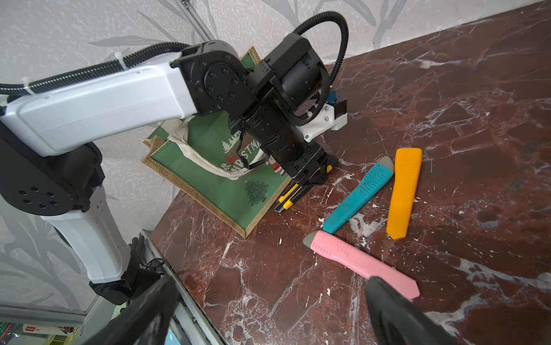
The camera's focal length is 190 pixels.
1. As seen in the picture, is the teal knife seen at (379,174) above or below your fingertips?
above
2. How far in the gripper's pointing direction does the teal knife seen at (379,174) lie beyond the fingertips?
approximately 0.223 m
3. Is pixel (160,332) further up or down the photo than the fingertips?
down
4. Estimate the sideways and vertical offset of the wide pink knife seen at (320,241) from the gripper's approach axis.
right 0.081 m, down 0.143 m
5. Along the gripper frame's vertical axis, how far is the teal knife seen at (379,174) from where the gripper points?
down 0.055 m
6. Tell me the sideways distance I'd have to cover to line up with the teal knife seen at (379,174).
right 0.180 m
